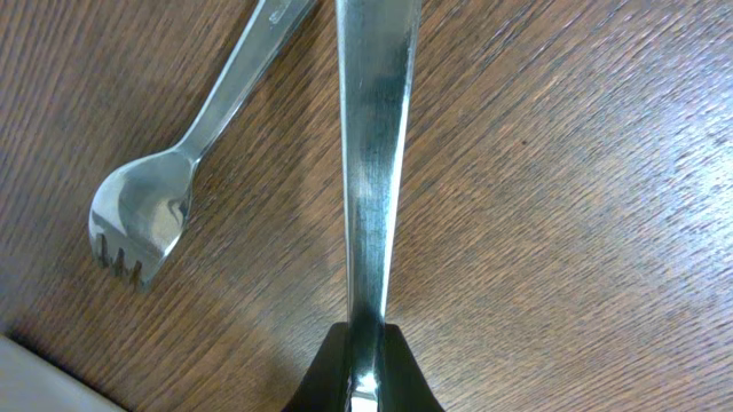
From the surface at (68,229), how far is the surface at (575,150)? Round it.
approximately 17 centimeters
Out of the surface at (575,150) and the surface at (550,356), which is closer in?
the surface at (575,150)
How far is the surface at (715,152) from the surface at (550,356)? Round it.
approximately 7 centimeters
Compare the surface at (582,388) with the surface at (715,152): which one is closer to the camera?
the surface at (715,152)
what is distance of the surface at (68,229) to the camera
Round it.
approximately 14 centimeters
